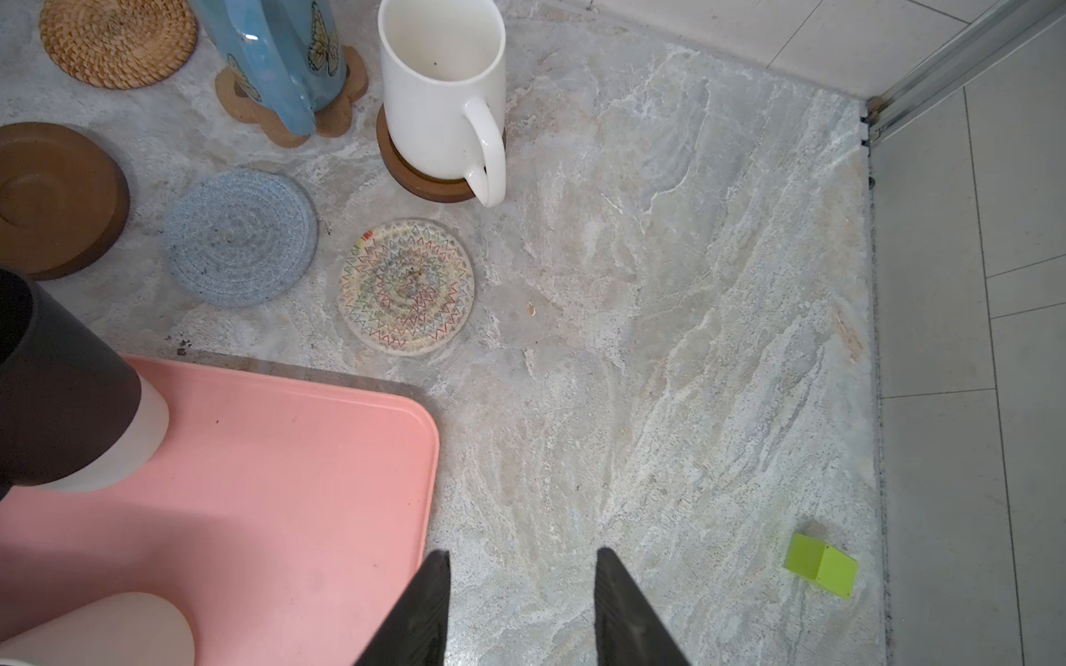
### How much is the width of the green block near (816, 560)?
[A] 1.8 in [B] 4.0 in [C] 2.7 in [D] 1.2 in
[D] 1.2 in

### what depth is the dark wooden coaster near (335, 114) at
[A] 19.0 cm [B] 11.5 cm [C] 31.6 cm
[C] 31.6 cm

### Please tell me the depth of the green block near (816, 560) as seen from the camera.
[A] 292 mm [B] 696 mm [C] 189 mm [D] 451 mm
[A] 292 mm

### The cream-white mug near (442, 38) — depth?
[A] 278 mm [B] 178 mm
[A] 278 mm

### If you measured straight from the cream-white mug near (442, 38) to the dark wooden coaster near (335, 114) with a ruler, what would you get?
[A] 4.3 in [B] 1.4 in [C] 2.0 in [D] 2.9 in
[A] 4.3 in

